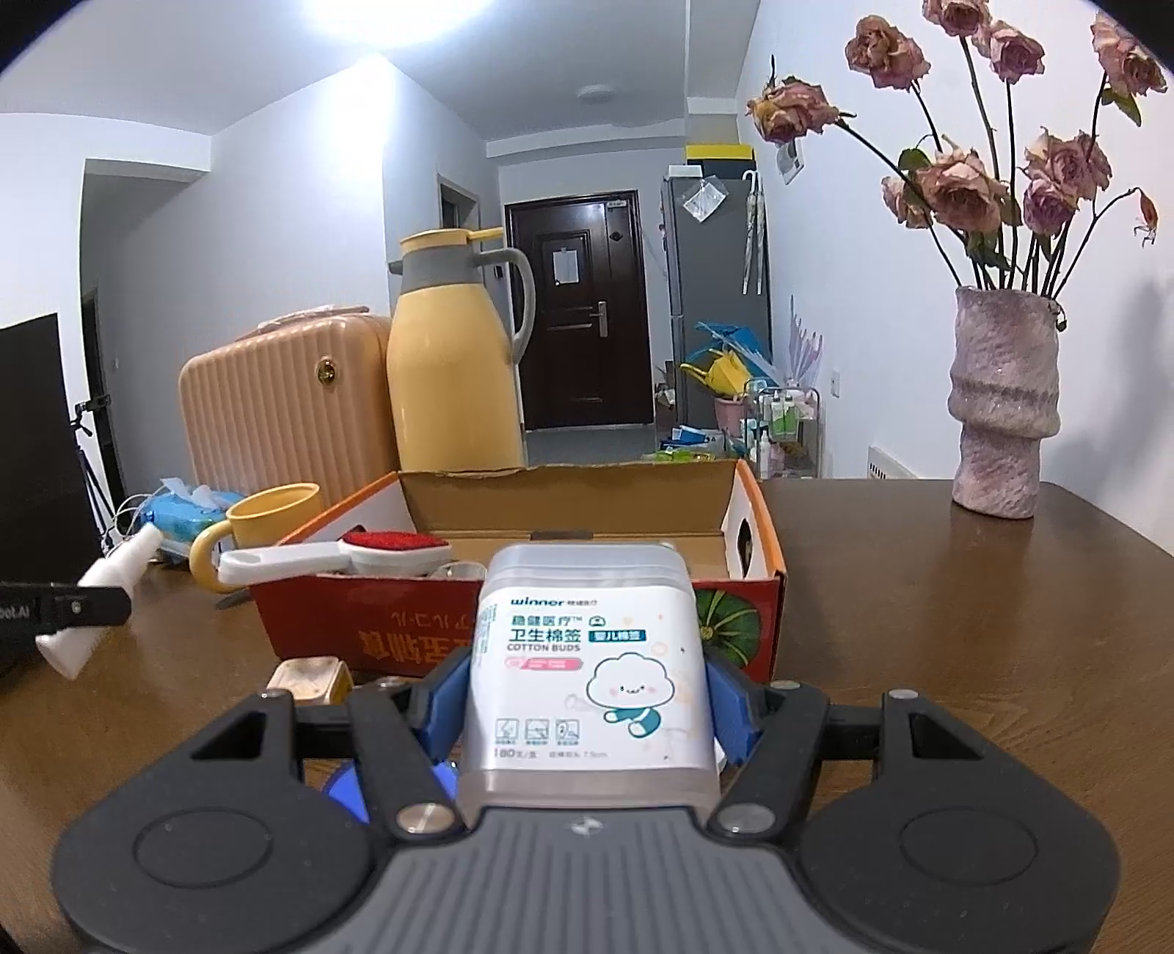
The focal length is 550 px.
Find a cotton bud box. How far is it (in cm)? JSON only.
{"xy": [591, 661], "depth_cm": 12.2}
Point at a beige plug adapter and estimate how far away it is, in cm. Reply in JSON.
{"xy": [309, 679], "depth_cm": 26.0}
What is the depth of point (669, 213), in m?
2.679
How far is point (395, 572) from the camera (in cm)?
35.3
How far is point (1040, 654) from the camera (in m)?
0.258
